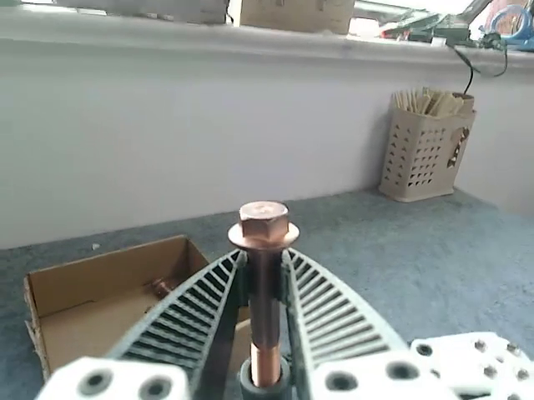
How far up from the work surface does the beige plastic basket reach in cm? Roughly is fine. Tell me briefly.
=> Its top is 15 cm up.
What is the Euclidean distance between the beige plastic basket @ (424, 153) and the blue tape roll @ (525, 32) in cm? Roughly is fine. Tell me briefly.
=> Around 44 cm.
